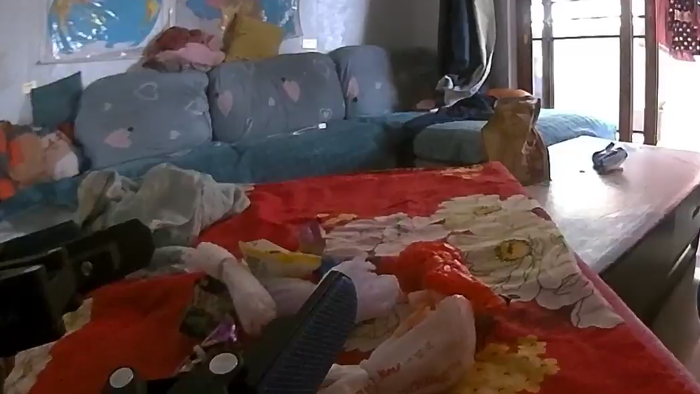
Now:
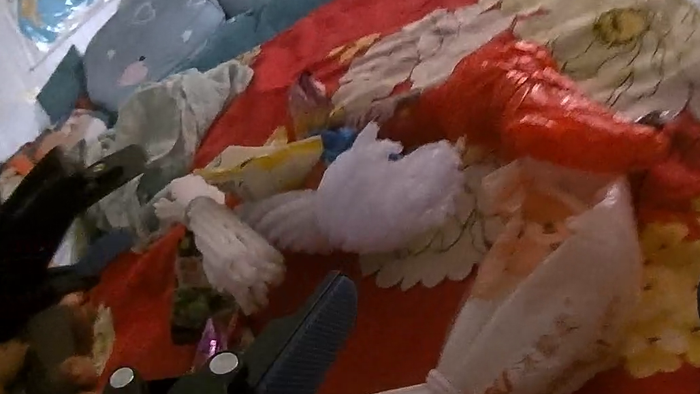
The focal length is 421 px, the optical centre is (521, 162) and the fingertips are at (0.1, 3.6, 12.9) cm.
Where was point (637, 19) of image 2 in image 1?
[524, 247]
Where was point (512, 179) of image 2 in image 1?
[422, 296]
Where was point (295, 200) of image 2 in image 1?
[299, 283]
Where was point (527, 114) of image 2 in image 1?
[437, 275]
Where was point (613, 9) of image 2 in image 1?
[512, 239]
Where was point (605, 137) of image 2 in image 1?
[469, 290]
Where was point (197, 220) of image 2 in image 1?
[228, 271]
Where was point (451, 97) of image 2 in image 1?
[400, 262]
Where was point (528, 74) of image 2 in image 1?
[445, 259]
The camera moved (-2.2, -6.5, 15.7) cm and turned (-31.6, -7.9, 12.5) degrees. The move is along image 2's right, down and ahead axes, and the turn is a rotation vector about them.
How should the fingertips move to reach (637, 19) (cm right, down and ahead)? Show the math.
Same point in image 1: (524, 247)
Lens distortion: too large to triangulate
Depth ≈ 27.2 cm
Right of the camera ≈ 8.0 cm
Down from the camera ≈ -9.9 cm
From the fingertips = (right, down, depth) − fingertips = (8.0, -9.9, 27.2) − (0.1, 3.6, 12.9) = (7.9, -13.5, 14.3) cm
Between the fingers? no
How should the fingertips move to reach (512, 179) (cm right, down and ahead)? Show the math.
Same point in image 1: (422, 296)
Lens distortion: too large to triangulate
Depth ≈ 14.5 cm
Right of the camera = (x − centre x) × depth ÷ focal length = (512 − 521) × 14.5 ÷ 421 = -0.3 cm
Down from the camera = (y − centre y) × depth ÷ focal length = (179 − 162) × 14.5 ÷ 421 = 0.6 cm
From the fingertips = (right, down, depth) − fingertips = (-0.3, 0.6, 14.5) − (0.1, 3.6, 12.9) = (-0.4, -3.0, 1.6) cm
Between the fingers? no
